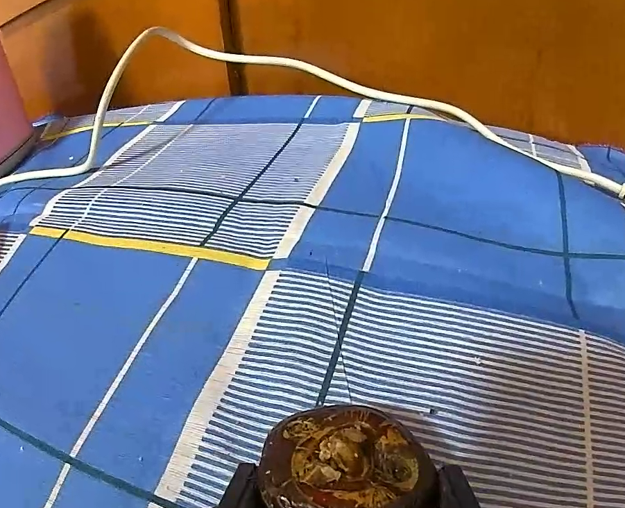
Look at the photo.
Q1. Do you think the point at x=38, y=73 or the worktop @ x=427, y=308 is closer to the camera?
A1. the worktop @ x=427, y=308

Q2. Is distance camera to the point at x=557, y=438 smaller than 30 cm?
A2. yes

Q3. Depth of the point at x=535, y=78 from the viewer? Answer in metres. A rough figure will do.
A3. 0.30 m

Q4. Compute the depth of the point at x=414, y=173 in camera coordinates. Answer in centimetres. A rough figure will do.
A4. 24 cm

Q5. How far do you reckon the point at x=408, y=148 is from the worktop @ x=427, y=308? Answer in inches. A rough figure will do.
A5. 5 in

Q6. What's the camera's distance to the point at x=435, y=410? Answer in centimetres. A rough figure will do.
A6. 13 cm

